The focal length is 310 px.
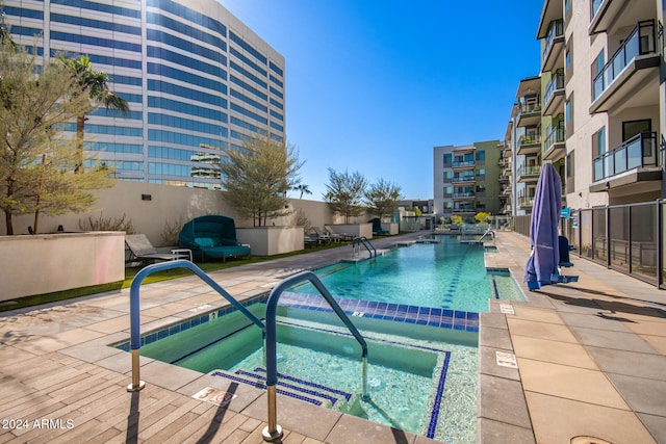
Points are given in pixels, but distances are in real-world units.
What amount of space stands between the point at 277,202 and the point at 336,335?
33.2 feet

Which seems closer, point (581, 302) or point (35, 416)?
point (35, 416)

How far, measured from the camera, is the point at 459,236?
2823cm

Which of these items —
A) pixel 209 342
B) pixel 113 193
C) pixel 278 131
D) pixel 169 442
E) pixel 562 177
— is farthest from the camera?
pixel 278 131

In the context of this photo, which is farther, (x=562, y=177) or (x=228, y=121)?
(x=228, y=121)

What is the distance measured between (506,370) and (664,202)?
5764mm

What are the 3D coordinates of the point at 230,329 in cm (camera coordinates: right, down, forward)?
(-167, 174, 505)

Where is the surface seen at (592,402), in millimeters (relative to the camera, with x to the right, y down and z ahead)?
(1996, 1392, 2391)

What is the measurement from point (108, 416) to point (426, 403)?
2738 mm

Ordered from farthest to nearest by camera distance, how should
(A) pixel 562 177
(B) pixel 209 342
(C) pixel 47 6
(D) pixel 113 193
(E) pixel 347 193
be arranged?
(C) pixel 47 6, (E) pixel 347 193, (A) pixel 562 177, (D) pixel 113 193, (B) pixel 209 342

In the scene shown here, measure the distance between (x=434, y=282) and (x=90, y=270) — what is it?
858 centimetres

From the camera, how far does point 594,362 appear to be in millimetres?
3053

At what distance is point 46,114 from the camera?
672cm

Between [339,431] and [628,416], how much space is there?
6.77 feet

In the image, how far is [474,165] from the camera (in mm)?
49062

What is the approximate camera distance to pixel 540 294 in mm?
5766

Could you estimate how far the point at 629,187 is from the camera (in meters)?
10.1

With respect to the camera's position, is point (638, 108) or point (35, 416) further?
point (638, 108)

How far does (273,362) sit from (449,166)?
53868mm

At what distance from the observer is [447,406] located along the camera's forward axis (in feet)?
9.82

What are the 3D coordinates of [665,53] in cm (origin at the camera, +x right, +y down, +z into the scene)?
(840, -426, 786)

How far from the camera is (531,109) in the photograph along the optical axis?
25438 mm

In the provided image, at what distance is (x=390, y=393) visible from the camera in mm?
3359
